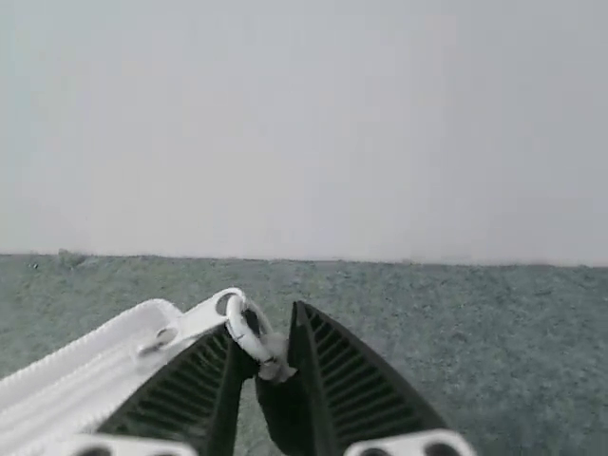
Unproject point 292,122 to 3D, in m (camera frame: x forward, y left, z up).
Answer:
(0.399, 0.019, 0.099)

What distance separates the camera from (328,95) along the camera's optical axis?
1.237 ft

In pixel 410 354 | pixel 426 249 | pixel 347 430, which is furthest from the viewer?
pixel 426 249

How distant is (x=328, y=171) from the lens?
424mm

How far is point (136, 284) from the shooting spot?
0.465 m

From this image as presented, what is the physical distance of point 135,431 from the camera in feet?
0.257

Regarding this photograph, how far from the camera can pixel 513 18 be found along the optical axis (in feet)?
1.076

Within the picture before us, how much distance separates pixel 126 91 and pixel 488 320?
38.8 cm

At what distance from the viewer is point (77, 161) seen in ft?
1.542

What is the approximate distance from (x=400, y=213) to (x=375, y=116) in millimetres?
108

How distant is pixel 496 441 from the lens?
10.95 inches

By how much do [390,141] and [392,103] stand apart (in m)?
0.035

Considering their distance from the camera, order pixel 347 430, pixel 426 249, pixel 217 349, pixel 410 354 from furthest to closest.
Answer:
pixel 426 249 → pixel 410 354 → pixel 217 349 → pixel 347 430

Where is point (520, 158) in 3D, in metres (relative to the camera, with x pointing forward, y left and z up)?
(0.387, -0.187, 0.063)

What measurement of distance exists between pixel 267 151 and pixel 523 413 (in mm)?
305

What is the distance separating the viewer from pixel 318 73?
367mm

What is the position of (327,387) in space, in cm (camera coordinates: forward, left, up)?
(9.2, -0.3, -3.4)

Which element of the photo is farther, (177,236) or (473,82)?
(177,236)

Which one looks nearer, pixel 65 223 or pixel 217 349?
pixel 217 349

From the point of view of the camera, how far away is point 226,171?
445 millimetres

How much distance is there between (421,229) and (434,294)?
0.264ft

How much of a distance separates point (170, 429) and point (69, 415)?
0.208 ft

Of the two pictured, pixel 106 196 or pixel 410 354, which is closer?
pixel 410 354
